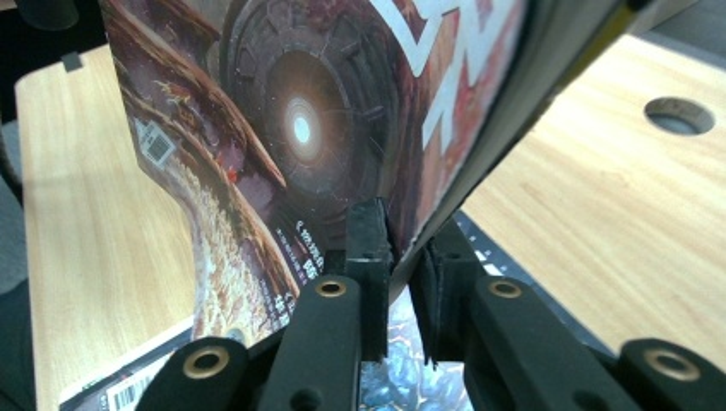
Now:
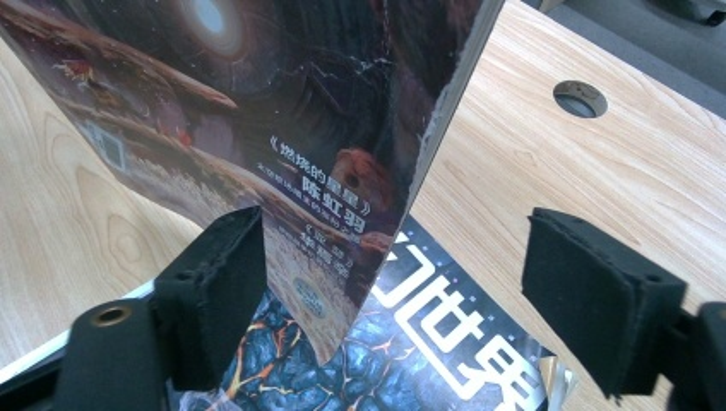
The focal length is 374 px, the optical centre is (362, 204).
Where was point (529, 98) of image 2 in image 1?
[617, 118]
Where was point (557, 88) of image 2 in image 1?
[648, 106]
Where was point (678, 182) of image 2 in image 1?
out of view
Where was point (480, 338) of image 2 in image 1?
hidden
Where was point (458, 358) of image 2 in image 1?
hidden
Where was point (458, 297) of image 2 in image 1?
hidden
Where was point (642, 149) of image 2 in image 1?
out of view
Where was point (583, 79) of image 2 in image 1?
[681, 94]
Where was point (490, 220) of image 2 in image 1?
[576, 243]
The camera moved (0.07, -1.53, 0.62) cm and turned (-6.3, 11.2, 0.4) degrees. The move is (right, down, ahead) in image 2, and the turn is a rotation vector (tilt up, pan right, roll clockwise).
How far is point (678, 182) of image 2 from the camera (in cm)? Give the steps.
Same point in image 1: out of view, so can't triangulate
Depth by eye ≈ 30.0 cm
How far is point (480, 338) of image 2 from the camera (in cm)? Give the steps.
Same point in image 1: hidden, so can't triangulate
Depth by eye ≈ 20.4 cm
